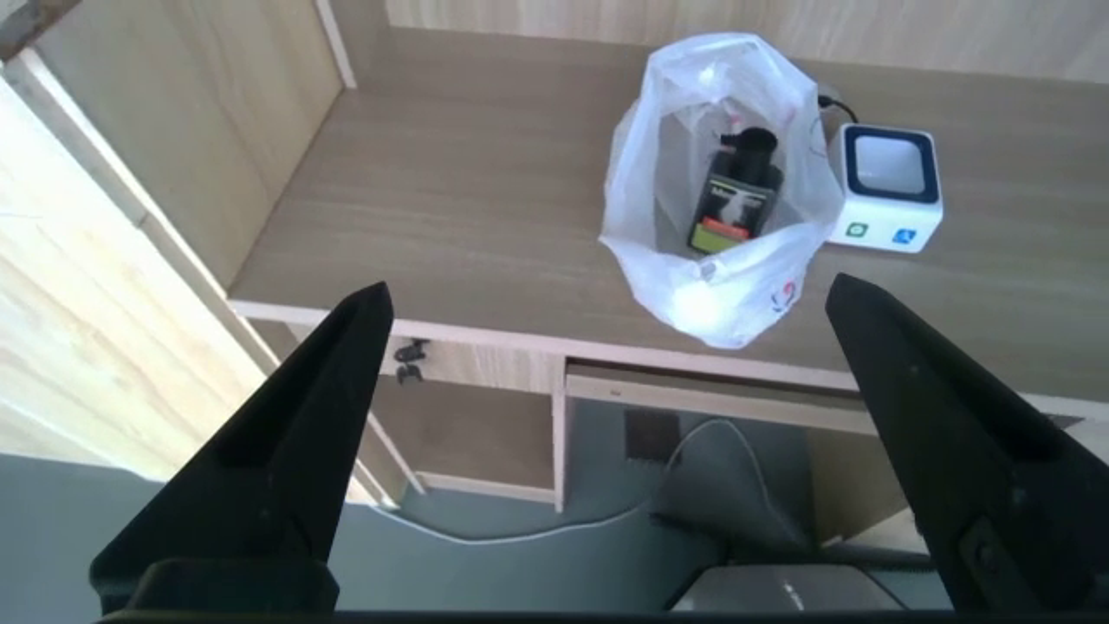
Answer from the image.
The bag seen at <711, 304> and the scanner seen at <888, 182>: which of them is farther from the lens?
scanner

